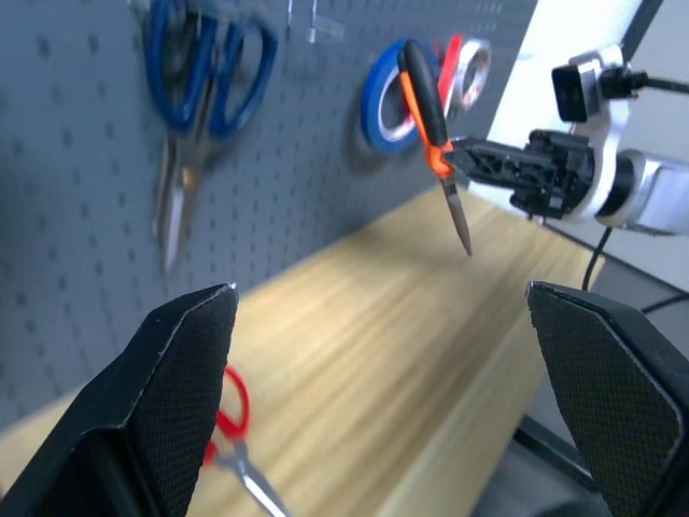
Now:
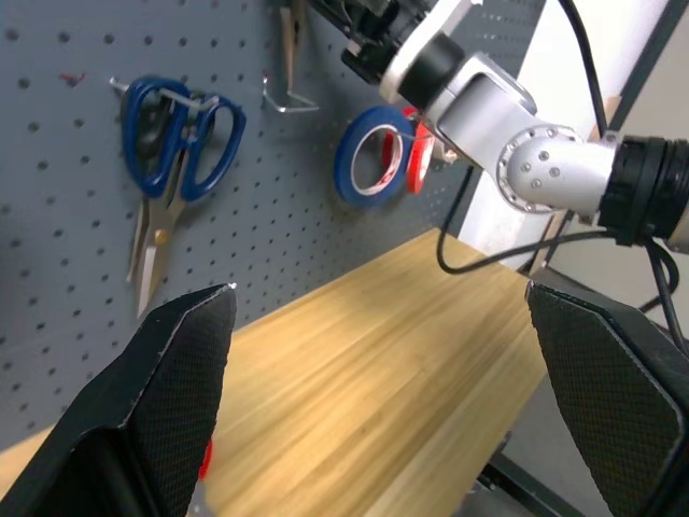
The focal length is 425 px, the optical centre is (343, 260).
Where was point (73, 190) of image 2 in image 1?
[91, 126]
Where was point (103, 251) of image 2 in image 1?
[125, 199]
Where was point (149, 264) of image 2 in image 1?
[176, 214]
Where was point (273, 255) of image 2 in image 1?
[294, 208]
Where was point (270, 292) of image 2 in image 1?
[291, 246]
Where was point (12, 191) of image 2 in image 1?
[24, 125]
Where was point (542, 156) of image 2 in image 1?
moved
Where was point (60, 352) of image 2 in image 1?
[83, 312]
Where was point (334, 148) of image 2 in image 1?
[357, 87]
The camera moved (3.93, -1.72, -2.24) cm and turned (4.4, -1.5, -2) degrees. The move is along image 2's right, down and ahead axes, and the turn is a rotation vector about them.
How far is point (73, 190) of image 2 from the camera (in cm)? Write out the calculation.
In image 1: (91, 126)
Lens distortion: small
Corrected for the turn = (91, 126) rotated by (-4.4, 1.5, 2) degrees = (115, 155)
Disparity in x = 115 - 73 = 42 px
Pixels from centre = 115 - 343 = -228 px
Depth = (focal length * move right - pixels from centre * move ahead) / disparity = (425 * 3.93 - (-228) * (-2.24)) / 42 = (1670.25 - 510.72) / 42 = 1159.53 / 42 = 27.6 cm
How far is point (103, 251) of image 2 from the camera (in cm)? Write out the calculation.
In image 1: (125, 199)
Lens distortion: small
Corrected for the turn = (125, 199) rotated by (-4.4, 1.5, 2) degrees = (142, 225)
Disparity in x = 142 - 103 = 39 px
Pixels from centre = 142 - 343 = -201 px
Depth = (focal length * move right - pixels from centre * move ahead) / disparity = (425 * 3.93 - (-201) * (-2.24)) / 39 = (1670.25 - 450.24) / 39 = 1220.01 / 39 = 31.3 cm
